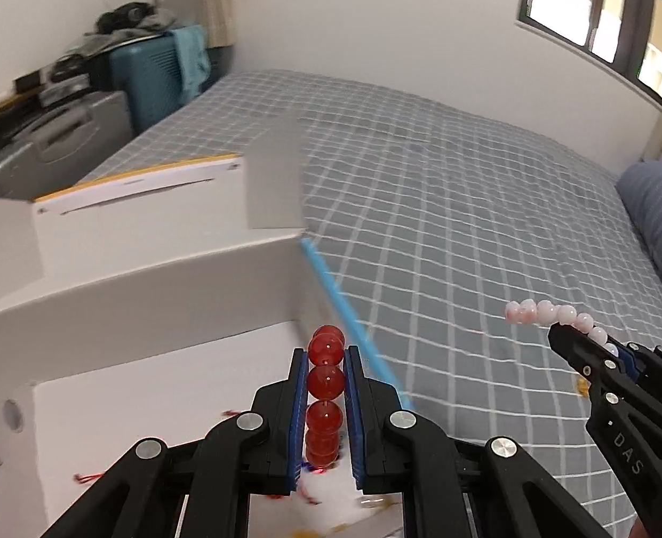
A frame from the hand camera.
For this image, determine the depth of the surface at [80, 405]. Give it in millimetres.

237 millimetres

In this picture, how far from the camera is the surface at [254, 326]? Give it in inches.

13.2 inches

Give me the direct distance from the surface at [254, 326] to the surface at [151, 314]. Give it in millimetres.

112 millimetres

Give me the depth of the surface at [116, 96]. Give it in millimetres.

628 millimetres

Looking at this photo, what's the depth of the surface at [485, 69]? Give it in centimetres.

85.8 centimetres

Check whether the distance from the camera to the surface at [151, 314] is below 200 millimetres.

nope

